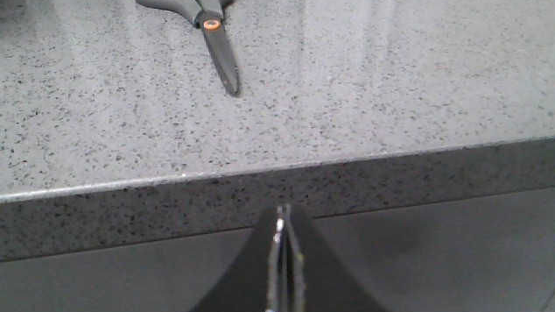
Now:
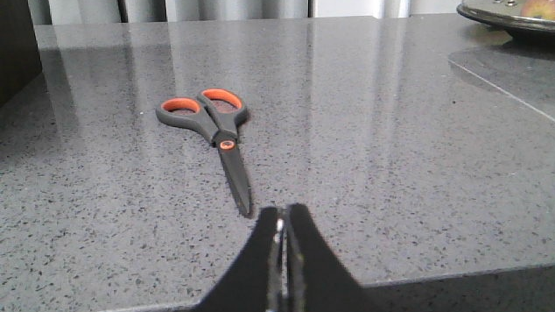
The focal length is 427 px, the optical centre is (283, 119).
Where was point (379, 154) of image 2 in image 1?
[378, 34]
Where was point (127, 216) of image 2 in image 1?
[104, 95]
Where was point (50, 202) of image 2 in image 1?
[20, 82]
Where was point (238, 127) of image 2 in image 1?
[224, 8]
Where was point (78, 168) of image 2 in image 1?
[49, 50]
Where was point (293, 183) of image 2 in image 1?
[284, 63]
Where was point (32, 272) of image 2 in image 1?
[4, 150]
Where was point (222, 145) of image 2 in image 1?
[206, 25]
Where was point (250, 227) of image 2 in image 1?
[238, 105]
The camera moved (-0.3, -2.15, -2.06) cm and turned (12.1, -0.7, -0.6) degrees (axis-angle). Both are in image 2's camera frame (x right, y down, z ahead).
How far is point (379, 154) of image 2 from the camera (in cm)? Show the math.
Same point in image 1: (378, 34)
Lens distortion: small
Without the rotation = (378, 34) rotated by (-12.1, 0.7, 0.6) degrees = (382, 126)
Shift in y = 126 - 154 = -28 px
Pixels from centre = 126 - 119 = 7 px
Depth = (focal length * move down - pixels from centre * move ahead) / shift = (427 * (-2.15) - 7 * (-2.06)) / (-28) = (-918.05 - (-14.42)) / (-28) = -903.63 / (-28) = 32.3 cm
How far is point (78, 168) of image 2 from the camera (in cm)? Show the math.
Same point in image 1: (49, 50)
Lens distortion: small
Without the rotation = (49, 50) rotated by (-12.1, 0.7, 0.6) degrees = (59, 139)
Shift in y = 139 - 168 = -29 px
Pixels from centre = 139 - 119 = 20 px
Depth = (focal length * move down - pixels from centre * move ahead) / shift = (427 * (-2.15) - 20 * (-2.06)) / (-29) = (-918.05 - (-41.2)) / (-29) = -876.85 / (-29) = 30.2 cm
